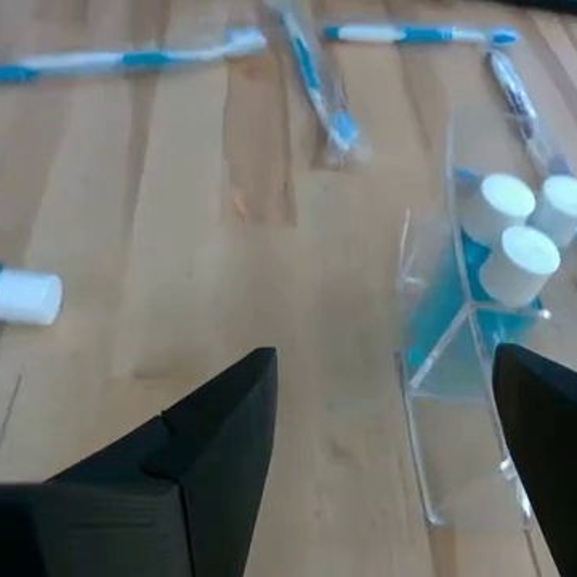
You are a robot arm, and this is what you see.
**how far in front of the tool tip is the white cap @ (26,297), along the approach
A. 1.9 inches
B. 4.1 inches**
B

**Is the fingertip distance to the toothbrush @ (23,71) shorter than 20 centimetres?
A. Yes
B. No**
B

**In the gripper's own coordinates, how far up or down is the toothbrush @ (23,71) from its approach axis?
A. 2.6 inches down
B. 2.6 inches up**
B

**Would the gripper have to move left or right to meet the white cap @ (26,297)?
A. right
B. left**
B

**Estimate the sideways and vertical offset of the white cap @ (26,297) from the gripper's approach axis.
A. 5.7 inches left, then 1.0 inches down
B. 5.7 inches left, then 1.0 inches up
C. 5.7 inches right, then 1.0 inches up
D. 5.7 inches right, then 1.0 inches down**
A

